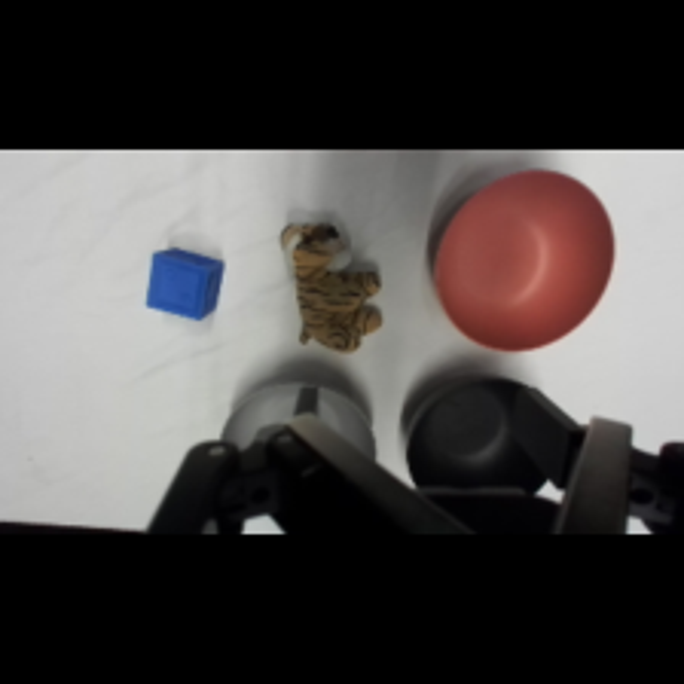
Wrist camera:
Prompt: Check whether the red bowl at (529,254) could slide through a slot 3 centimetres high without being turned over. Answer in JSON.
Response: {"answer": false}

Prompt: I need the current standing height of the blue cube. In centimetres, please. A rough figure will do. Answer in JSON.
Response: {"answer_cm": 5}

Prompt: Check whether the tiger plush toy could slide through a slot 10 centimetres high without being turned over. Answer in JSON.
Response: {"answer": true}

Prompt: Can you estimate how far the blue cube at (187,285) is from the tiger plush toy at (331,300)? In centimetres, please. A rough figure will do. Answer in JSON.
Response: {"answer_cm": 15}

